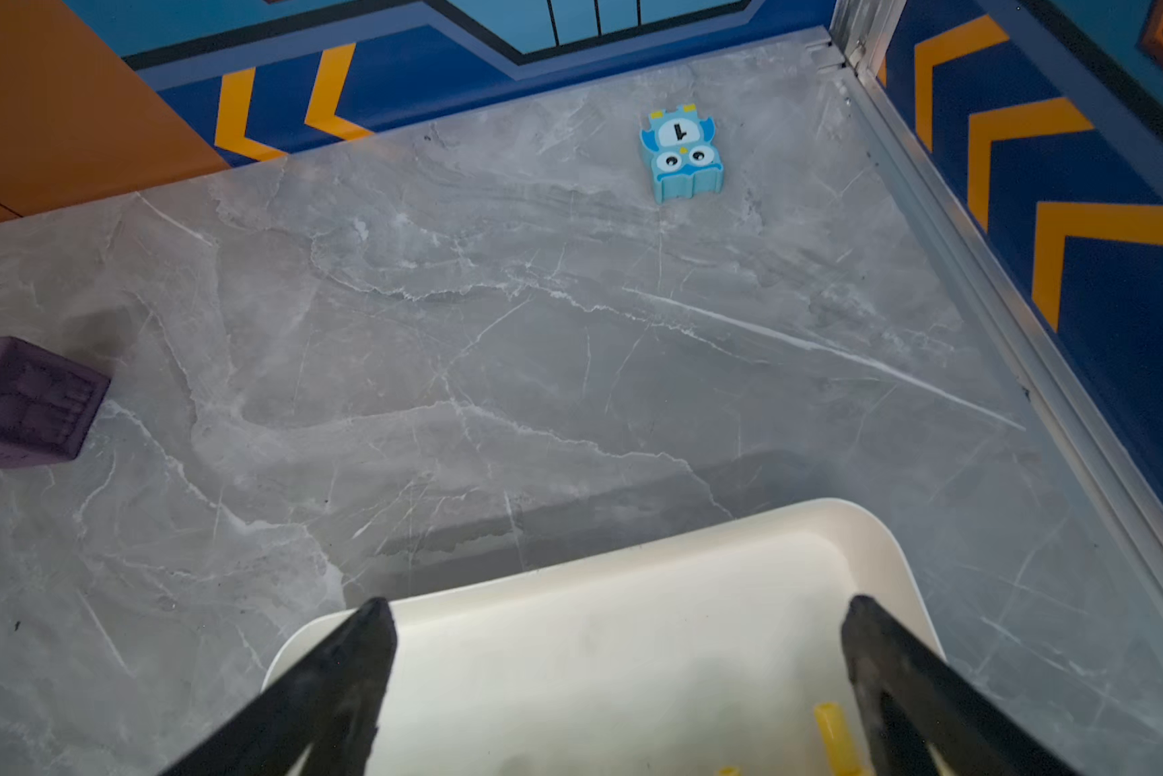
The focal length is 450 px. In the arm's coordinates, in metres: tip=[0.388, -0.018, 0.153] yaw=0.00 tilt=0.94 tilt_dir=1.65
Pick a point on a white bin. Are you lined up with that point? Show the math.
White bin: at (615, 562)
Spot straight below the gripper: (651, 614)
Error right in the picture: about -0.015 m
Error up in the picture: about 0.020 m
Picture right, in the arm's axes = (cos(yaw), sin(yaw)) = (cos(0.00), sin(0.00)) = (1.000, 0.000)
Picture up, in the arm's axes = (-sin(yaw), cos(yaw)) = (0.000, 1.000)
Move = error right * picture right + error up * picture up = -0.015 * (1.000, 0.000) + 0.020 * (0.000, 1.000) = (-0.015, 0.020) m
New position = tip + move = (0.388, -0.018) + (-0.015, 0.020) = (0.373, 0.002) m
Distance to move = sqrt((-0.015)^2 + 0.020^2) = 0.025 m
Lined up (within 0.02 m)? 0.025 >= 0.02, so no
